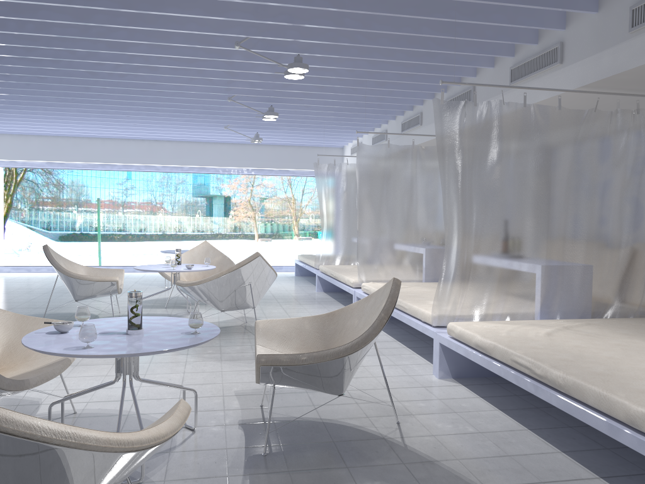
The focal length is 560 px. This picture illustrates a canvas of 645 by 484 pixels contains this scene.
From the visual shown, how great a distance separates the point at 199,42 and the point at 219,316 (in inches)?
109

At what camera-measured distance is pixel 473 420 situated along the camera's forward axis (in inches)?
117

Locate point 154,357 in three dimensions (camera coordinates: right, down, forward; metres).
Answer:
(-1.25, 0.86, 4.17)

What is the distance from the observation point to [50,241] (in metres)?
11.6

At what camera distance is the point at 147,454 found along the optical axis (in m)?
1.46

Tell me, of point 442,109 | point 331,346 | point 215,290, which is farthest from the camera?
point 215,290

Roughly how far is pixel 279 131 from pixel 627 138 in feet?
20.2

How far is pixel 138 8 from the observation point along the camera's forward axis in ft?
12.5

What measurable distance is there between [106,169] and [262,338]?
27.1 ft

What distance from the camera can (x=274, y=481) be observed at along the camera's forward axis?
2239 mm

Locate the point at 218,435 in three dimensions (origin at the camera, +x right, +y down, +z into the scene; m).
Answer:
(-0.50, 0.93, 2.69)

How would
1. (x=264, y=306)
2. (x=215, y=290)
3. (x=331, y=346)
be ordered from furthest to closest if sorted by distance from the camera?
(x=264, y=306), (x=215, y=290), (x=331, y=346)

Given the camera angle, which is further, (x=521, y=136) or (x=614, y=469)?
(x=521, y=136)

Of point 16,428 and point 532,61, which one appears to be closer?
point 16,428

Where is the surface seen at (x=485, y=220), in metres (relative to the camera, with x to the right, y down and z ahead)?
(1.11, -0.14, 3.80)

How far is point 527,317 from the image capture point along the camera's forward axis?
3867 mm

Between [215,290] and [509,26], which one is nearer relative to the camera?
[509,26]

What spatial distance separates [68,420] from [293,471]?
4.27ft

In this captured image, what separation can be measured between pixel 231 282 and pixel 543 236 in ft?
8.41

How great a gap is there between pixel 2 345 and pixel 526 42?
4.16 meters

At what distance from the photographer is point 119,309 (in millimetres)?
6049

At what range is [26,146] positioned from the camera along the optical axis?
985 centimetres

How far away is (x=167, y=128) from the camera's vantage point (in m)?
8.92
